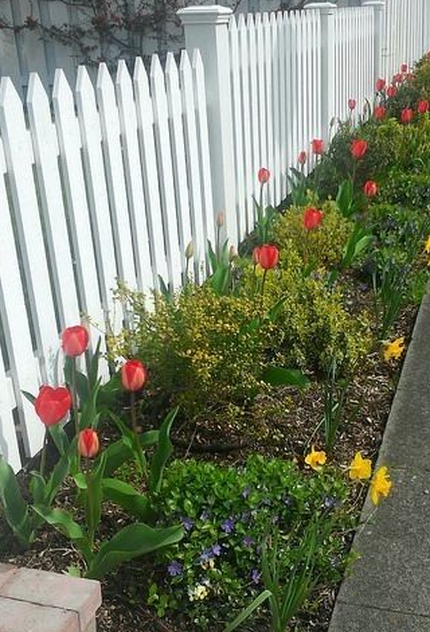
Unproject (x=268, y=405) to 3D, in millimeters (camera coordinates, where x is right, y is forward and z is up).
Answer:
(207, 3259, -348)

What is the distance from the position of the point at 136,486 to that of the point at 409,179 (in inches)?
145

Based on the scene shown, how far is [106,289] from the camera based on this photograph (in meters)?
3.38

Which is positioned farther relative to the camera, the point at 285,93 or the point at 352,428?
the point at 285,93

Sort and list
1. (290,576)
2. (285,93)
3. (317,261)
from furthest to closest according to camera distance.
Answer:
1. (285,93)
2. (317,261)
3. (290,576)

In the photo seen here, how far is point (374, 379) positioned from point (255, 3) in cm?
582

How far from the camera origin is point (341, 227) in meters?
4.72

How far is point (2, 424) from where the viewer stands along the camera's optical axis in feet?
9.11

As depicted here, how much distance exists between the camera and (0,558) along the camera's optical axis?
2.52m

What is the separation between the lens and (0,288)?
2.75 m

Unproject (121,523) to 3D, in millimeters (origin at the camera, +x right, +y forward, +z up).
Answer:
(-298, 2688, -662)

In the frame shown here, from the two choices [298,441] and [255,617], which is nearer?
[255,617]

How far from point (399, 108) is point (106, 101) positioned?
19.4 ft

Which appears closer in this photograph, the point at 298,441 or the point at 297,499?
the point at 297,499

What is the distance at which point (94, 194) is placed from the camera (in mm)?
3241

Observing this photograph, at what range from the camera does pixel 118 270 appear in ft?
11.6

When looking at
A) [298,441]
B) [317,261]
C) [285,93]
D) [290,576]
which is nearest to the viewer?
[290,576]

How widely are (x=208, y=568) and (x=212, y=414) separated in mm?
886

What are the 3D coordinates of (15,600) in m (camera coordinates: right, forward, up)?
(-0.52, 2.19, -0.73)

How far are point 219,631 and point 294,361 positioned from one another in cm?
148

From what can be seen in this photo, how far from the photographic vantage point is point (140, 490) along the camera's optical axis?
274 centimetres

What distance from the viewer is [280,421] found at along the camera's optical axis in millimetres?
3253

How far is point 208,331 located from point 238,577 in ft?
3.11
